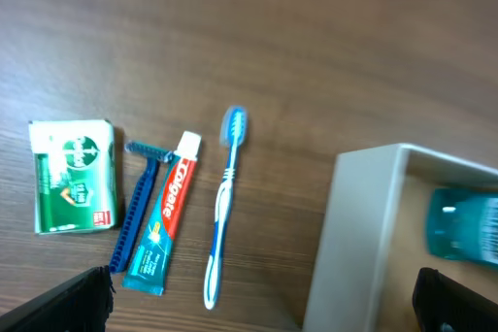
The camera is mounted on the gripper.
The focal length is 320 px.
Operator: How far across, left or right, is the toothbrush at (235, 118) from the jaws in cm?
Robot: 2.7cm to the left
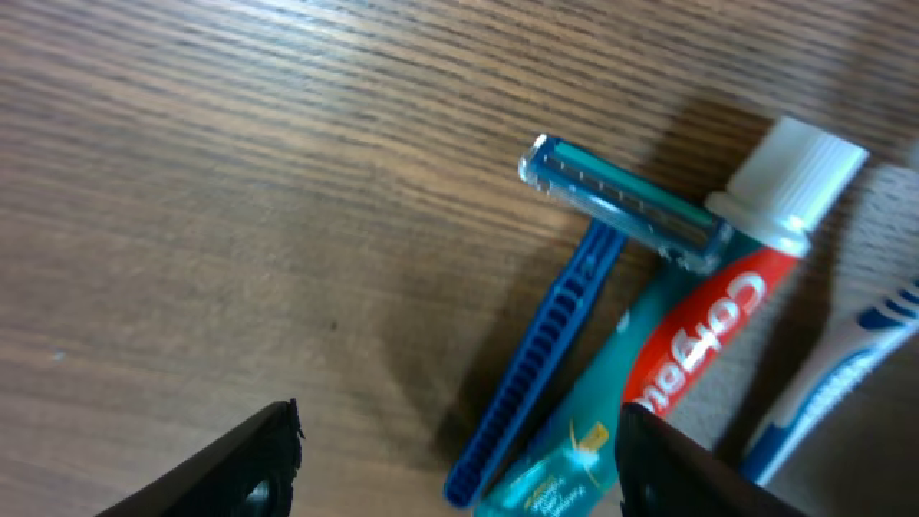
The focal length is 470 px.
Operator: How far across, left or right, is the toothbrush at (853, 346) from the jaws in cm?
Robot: 10.1cm to the right
